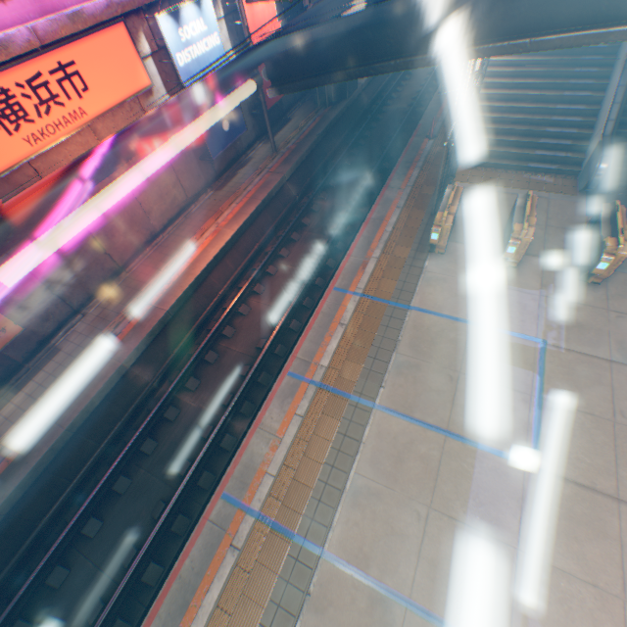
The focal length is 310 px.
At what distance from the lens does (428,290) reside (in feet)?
29.6

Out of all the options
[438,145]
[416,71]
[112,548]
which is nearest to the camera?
[112,548]

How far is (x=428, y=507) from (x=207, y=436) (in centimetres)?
567

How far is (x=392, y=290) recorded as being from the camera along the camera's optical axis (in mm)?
9234

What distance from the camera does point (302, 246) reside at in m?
12.8

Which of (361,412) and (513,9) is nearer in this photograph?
(513,9)

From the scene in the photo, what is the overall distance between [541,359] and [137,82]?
1389cm

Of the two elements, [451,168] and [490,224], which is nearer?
[490,224]

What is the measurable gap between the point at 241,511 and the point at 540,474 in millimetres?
5922

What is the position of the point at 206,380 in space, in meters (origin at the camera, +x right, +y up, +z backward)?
(-3.31, -2.07, -9.69)

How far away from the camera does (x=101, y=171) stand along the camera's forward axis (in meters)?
1.59

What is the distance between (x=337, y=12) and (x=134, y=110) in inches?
457

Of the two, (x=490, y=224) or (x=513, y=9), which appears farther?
(x=490, y=224)

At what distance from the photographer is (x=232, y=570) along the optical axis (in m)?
5.82

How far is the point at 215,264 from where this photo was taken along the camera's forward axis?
11391 mm

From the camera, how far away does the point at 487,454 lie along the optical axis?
20.9ft

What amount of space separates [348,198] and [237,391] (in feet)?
32.4

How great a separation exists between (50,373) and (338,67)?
10983 millimetres

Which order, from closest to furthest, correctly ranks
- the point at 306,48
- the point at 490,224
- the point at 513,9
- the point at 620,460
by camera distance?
the point at 513,9 → the point at 306,48 → the point at 620,460 → the point at 490,224

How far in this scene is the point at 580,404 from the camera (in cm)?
670

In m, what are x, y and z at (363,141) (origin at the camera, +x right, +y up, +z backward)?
(2.78, 9.48, -17.28)

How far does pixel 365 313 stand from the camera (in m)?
8.88

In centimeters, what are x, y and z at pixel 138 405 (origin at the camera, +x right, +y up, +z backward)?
(-529, -277, -948)
